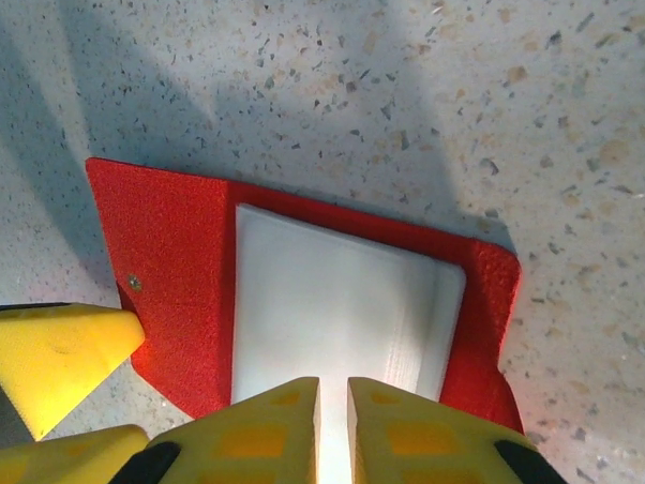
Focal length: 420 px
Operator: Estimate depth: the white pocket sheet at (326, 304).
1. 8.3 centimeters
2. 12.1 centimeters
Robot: 2
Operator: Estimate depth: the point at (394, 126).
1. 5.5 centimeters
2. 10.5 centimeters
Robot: 2
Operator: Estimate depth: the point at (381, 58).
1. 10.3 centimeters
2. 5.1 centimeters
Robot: 1
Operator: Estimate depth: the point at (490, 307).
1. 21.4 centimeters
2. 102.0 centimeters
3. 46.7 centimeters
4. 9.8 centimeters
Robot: 4
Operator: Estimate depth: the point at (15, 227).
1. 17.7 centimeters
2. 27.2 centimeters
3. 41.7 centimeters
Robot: 2
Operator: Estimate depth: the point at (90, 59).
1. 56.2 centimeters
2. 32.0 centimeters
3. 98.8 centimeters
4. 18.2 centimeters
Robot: 4
